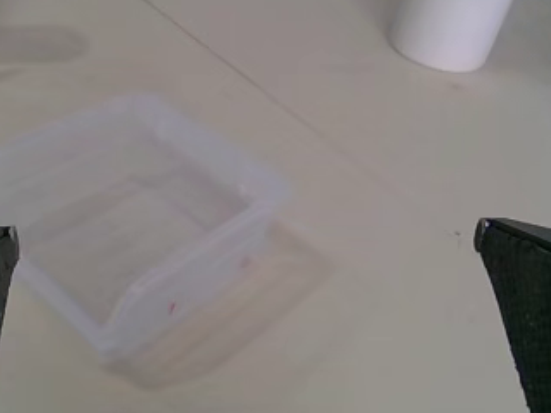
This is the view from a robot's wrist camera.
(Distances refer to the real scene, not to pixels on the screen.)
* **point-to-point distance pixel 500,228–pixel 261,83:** 35.5 cm.
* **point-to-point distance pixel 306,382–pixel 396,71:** 28.6 cm.
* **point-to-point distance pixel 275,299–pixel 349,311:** 3.2 cm.
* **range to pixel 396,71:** 49.1 cm.
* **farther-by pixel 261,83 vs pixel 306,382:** 17.4 cm.
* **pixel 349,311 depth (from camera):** 30.1 cm.
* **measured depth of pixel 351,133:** 41.6 cm.
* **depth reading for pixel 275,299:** 29.8 cm.
